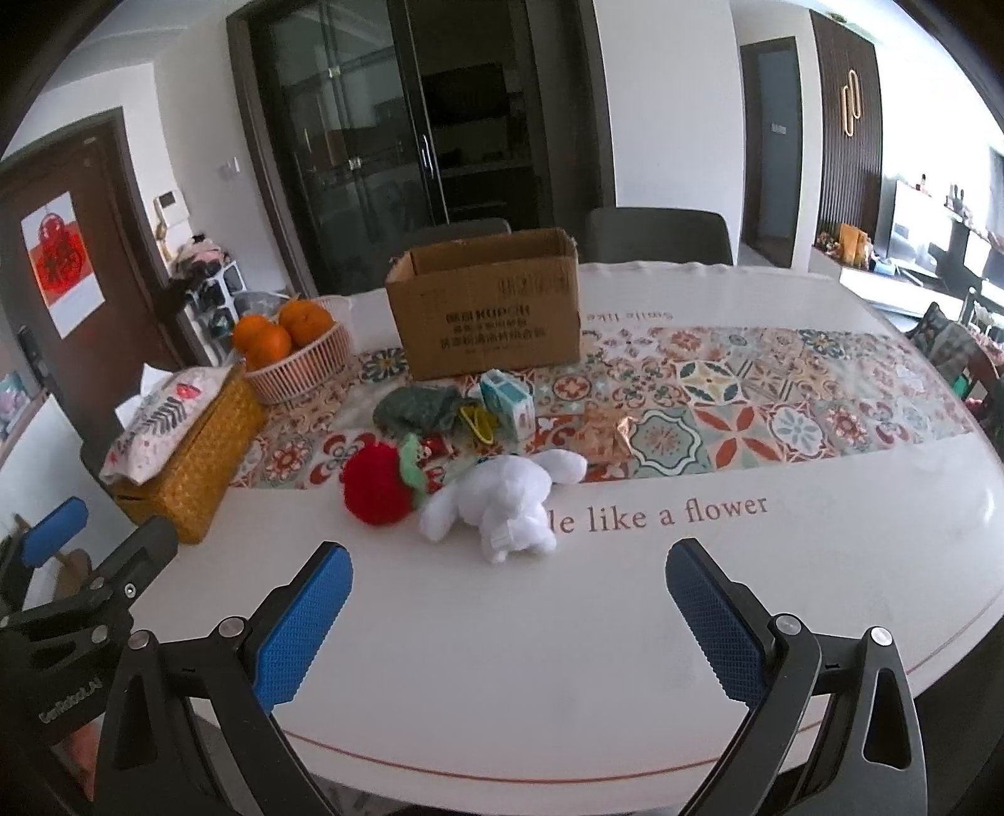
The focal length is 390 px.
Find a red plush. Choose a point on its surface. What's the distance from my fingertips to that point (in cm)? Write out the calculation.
Where the fingertips would meet: at (511, 539), depth ≈ 12.9 cm
Red plush: at (378, 497), depth ≈ 33.8 cm
Forward = object depth − fingertip depth = 33.8 − 12.9 = 20.9 cm
Right of the fingertips ≈ -12.0 cm
Down from the fingertips ≈ 2.3 cm
Straight-line distance = √(forward² + right² + down²) = √(20.9² + (-12.0)² + 2.3²) = 24.2 cm
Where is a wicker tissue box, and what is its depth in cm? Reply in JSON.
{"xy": [186, 491], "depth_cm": 35.1}
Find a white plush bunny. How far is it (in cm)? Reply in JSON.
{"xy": [500, 497], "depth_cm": 29.9}
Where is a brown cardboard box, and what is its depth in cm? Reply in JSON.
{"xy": [496, 301], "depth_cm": 44.4}
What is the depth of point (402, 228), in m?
1.582
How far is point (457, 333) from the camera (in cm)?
47.5
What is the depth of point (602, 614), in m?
0.273
